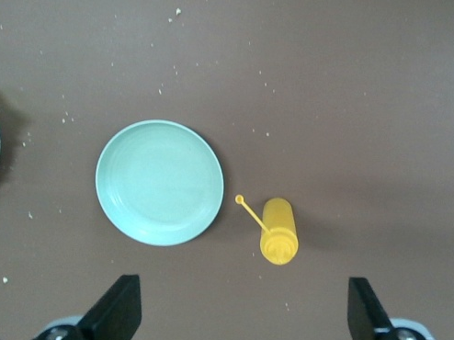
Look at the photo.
Seen from the wrist camera, the mint-green plate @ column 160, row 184 is offset from the fingertips by 0.165m left.
Ignoring sideways offset, the mint-green plate is ahead of the fingertips along the gripper's axis by 0.409m.
To be level with the yellow squeeze bottle, the gripper must still advance 0.259m.
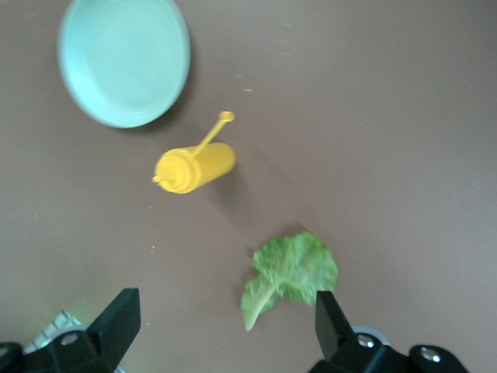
Seen from the wrist camera, the leaf is offset from the fingertips by 0.079m right.
Ignoring sideways offset, the mint-green plate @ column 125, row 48 is ahead of the fingertips along the gripper's axis by 0.307m.
To be level with the leaf, the gripper must still advance 0.259m.
